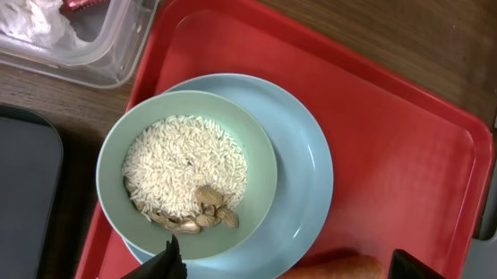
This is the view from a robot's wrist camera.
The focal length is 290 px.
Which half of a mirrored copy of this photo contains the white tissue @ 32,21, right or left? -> Right
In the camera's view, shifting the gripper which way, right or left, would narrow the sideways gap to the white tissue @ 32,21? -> Left
